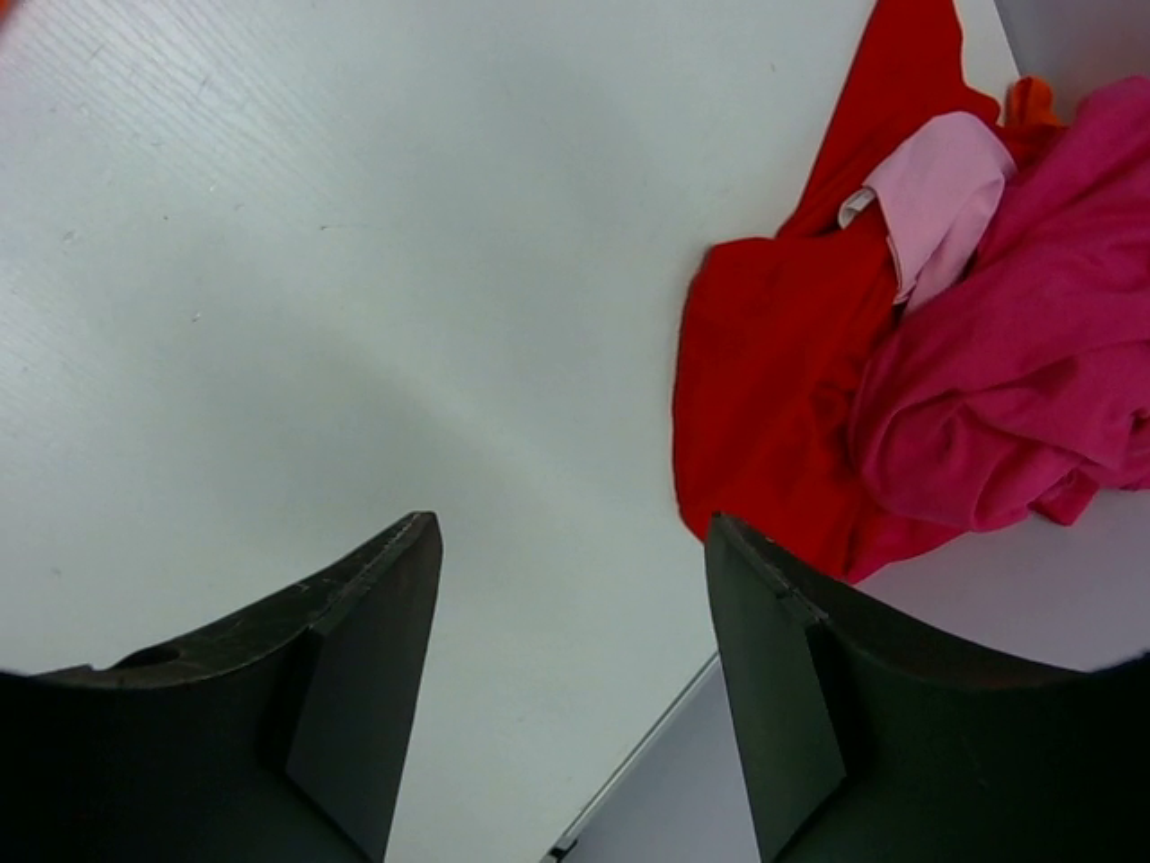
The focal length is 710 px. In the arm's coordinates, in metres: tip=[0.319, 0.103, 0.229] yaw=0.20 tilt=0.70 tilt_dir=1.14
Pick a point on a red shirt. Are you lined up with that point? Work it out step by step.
Red shirt: at (773, 378)
Spot straight below the gripper: (365, 346)
Gap right in the image ≈ 0.220 m
Gap up in the image ≈ -0.032 m
Image right, in the arm's axes = (cos(yaw), sin(yaw)) = (cos(0.20), sin(0.20)) = (0.980, 0.199)
Image up, in the arm's axes = (-sin(yaw), cos(yaw)) = (-0.199, 0.980)
Move = gap right * image right + gap up * image up = 0.220 * (0.980, 0.199) + (-0.032) * (-0.199, 0.980) = (0.222, 0.012) m
Goal = tip + move = (0.319, 0.103) + (0.222, 0.012) = (0.541, 0.115) m
Distance to move = sqrt(0.222^2 + 0.012^2) = 0.222 m
Lined up (within 0.02 m)? 0.222 >= 0.02, so no
